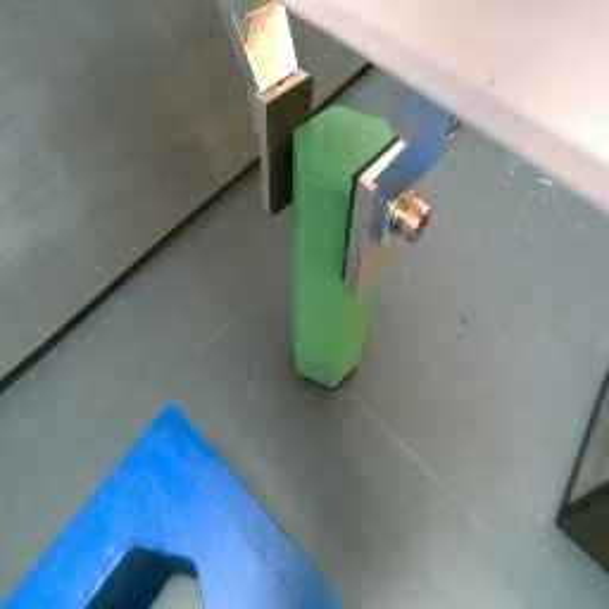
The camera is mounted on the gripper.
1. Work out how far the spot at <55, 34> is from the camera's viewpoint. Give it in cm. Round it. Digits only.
22
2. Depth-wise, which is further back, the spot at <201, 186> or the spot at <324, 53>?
spot at <324, 53>
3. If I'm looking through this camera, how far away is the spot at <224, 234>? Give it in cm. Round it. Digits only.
26
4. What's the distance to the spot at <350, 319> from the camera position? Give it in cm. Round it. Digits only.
17
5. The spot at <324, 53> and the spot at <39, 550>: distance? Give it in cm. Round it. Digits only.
32
